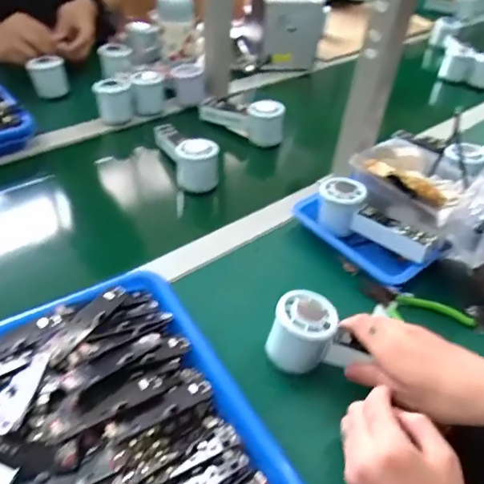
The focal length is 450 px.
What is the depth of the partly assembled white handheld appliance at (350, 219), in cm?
56.3
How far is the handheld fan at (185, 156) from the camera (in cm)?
65.6
